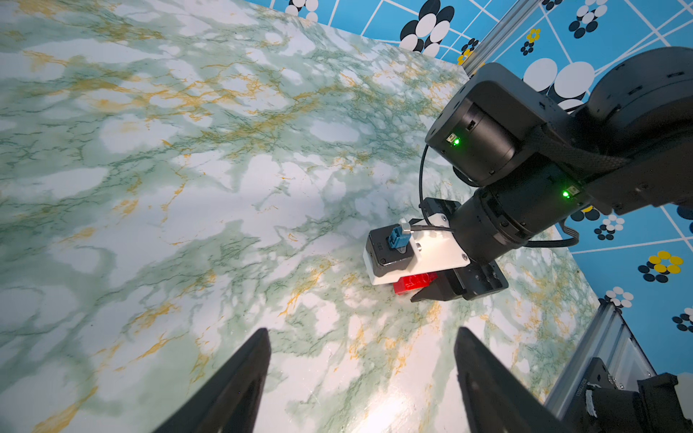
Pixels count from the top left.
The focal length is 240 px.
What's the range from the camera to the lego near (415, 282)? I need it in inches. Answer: 9.7 inches, roughly.
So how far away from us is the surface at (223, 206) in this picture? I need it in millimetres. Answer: Roughly 253 millimetres.
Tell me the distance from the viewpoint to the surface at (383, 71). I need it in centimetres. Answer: Roughly 52.3 centimetres from the viewpoint.
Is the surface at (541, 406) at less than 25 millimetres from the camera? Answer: No
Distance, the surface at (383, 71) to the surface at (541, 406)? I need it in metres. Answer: The distance is about 0.559 metres.
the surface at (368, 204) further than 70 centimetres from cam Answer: No
